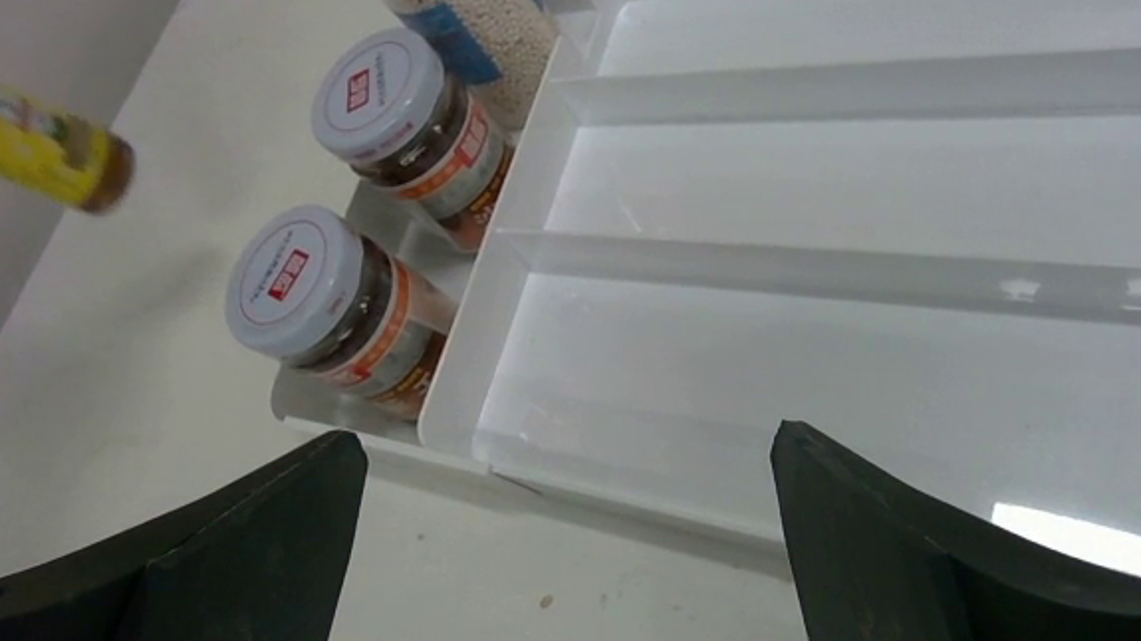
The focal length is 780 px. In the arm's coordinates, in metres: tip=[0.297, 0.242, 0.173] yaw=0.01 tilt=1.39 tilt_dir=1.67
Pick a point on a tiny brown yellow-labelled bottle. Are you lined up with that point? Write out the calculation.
Tiny brown yellow-labelled bottle: at (44, 147)
Going straight down, the gripper lands at: (778, 583)
Offset right in the image ≈ -0.289 m
Offset up in the image ≈ 0.205 m
Image right, in the arm's axes = (cos(yaw), sin(yaw)) = (cos(0.01), sin(0.01)) = (1.000, 0.010)
Image up, in the arm's axes = (-sin(yaw), cos(yaw)) = (-0.010, 1.000)
Move = offset right · image right + offset up · image up = -0.289 · (1.000, 0.010) + 0.205 · (-0.010, 1.000) = (-0.291, 0.202) m
Target = tip + move = (0.297, 0.242) + (-0.291, 0.202) = (0.006, 0.444) m
Distance to move = √((-0.291)² + 0.202²) = 0.354 m
Lined up (within 0.02 m)? 0.354 ≥ 0.02, so no
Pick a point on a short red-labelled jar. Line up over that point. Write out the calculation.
Short red-labelled jar: at (397, 118)
Going straight down, the gripper lands at: (778, 583)
Offset right in the image ≈ -0.102 m
Offset up in the image ≈ 0.171 m
Image right, in the arm's axes = (cos(yaw), sin(yaw)) = (cos(0.01), sin(0.01)) = (1.000, 0.010)
Image up, in the arm's axes = (-sin(yaw), cos(yaw)) = (-0.010, 1.000)
Move = offset right · image right + offset up · image up = -0.102 · (1.000, 0.010) + 0.171 · (-0.010, 1.000) = (-0.104, 0.170) m
Target = tip + move = (0.297, 0.242) + (-0.104, 0.170) = (0.193, 0.412) m
Distance to move = √((-0.104)² + 0.170²) = 0.199 m
Lined up already (within 0.02 m)? 0.199 ≥ 0.02, so no
